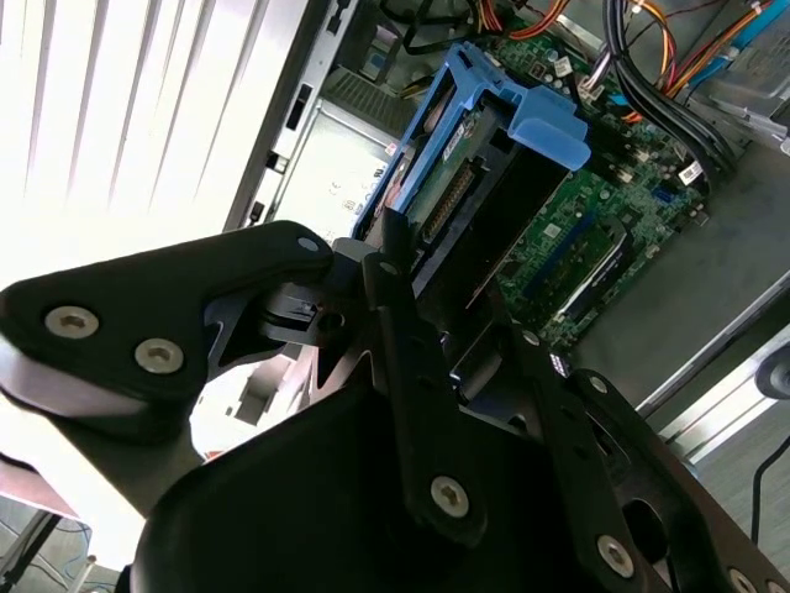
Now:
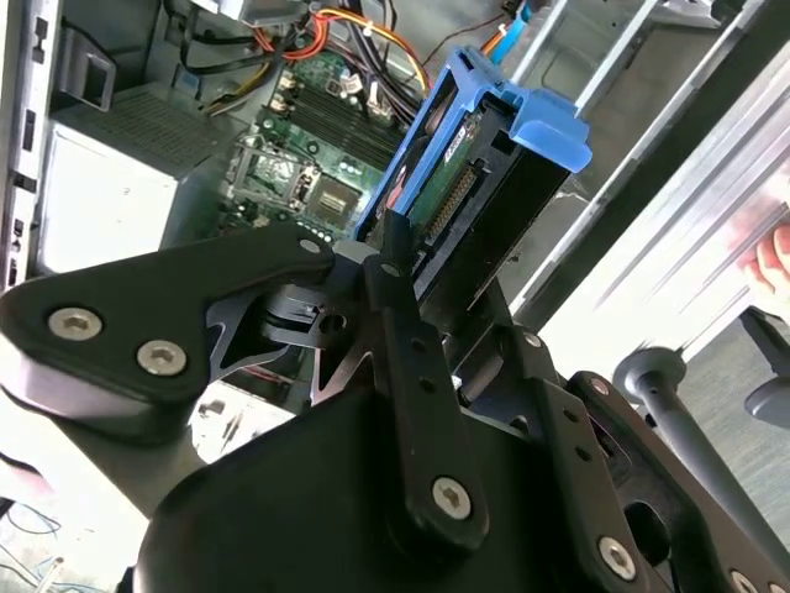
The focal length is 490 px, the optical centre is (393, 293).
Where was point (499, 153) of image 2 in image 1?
moved
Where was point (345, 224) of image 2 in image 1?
hidden
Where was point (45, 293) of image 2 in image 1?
on the gripper
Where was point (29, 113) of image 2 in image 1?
[304, 88]
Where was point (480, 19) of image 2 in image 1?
[695, 0]
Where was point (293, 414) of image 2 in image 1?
hidden
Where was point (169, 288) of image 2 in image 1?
on the gripper
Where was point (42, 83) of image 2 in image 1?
[328, 56]
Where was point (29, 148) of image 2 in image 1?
[293, 126]
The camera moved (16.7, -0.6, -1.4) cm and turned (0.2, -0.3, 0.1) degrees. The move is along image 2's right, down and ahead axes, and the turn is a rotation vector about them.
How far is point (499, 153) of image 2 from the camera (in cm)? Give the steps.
In image 1: it moved, so can't triangulate
Depth by eye ~ 12.1 cm
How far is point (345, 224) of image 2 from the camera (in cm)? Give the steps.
In image 1: hidden, so can't triangulate
Depth by eye ~ 47.2 cm
